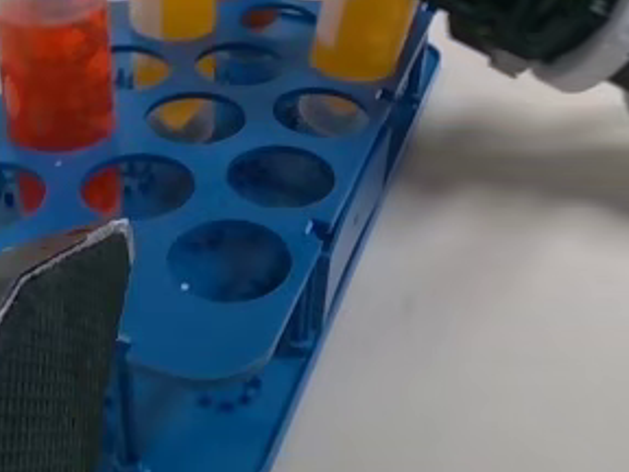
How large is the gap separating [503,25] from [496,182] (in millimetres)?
80

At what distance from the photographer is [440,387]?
0.23 m

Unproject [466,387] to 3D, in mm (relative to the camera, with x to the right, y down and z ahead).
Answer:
(40, 40, 230)

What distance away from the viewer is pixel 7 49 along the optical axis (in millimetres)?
212

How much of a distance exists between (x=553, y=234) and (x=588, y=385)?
6.6 centimetres

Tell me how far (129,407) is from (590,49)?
16.1cm

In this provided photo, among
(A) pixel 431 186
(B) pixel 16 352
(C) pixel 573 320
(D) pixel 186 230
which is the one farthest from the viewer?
(A) pixel 431 186

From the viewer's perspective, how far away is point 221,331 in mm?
182

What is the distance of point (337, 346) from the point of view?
239mm

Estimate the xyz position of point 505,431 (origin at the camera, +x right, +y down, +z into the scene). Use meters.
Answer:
(0.048, 0.049, 0.219)

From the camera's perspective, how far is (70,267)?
86 mm

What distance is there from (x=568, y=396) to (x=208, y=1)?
165 millimetres

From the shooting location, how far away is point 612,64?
248 millimetres

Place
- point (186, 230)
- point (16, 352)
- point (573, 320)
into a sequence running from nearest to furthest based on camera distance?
point (16, 352) < point (186, 230) < point (573, 320)

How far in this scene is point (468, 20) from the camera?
0.24 metres

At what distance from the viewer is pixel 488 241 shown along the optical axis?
0.28m

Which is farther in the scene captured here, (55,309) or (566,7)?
(566,7)

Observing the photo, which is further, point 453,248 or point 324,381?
point 453,248

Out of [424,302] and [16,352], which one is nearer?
[16,352]

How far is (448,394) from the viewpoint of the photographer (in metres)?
0.23

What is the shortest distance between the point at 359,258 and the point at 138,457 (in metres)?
0.10

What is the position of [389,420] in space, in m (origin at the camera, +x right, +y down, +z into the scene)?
(0.019, 0.046, 0.220)

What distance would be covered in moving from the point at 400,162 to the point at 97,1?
0.13m
